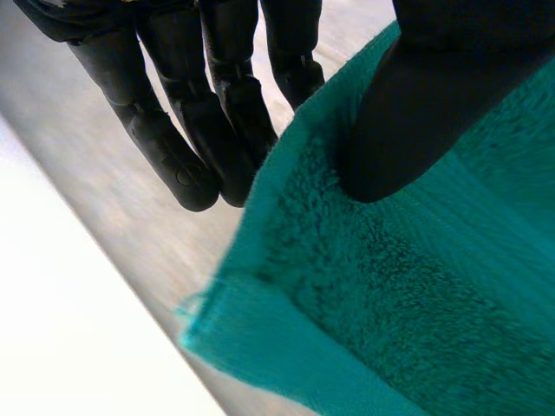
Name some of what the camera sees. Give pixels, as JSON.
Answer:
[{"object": "green towel", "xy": [390, 295]}]

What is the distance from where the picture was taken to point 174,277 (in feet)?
2.024

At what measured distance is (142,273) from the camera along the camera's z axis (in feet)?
2.136

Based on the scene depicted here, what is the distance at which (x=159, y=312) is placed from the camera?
613 millimetres

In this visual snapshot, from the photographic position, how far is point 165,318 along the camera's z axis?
0.606 metres

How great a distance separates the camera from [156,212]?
670mm

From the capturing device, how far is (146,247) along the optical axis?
0.659 m
